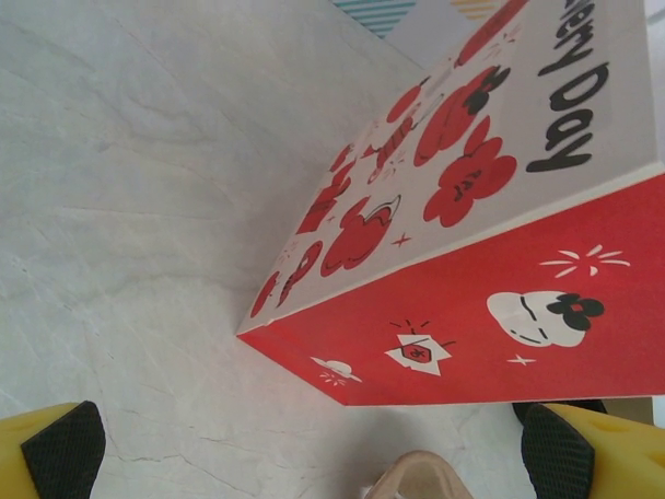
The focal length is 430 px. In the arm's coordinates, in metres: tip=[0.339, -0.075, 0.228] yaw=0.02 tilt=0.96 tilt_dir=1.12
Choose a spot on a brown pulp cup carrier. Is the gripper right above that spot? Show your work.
Brown pulp cup carrier: pixel (419, 498)
Where the gripper would land: (123, 427)
Offset right in the image ≈ 0.220 m
Offset up in the image ≈ -0.053 m
Image right, in the arm's axes = (cos(yaw), sin(yaw)) = (cos(0.02), sin(0.02)) = (1.000, 0.020)
Image up, in the arm's axes = (-sin(yaw), cos(yaw)) = (-0.020, 1.000)
Move = offset right · image right + offset up · image up = 0.220 · (1.000, 0.020) + (-0.053) · (-0.020, 1.000) = (0.221, -0.049) m
New position = tip + move = (0.339, -0.075) + (0.221, -0.049) = (0.560, -0.124) m
Length of the move = √(0.221² + (-0.049)²) = 0.226 m
Lined up (within 0.02 m)? 0.226 ≥ 0.02, so no
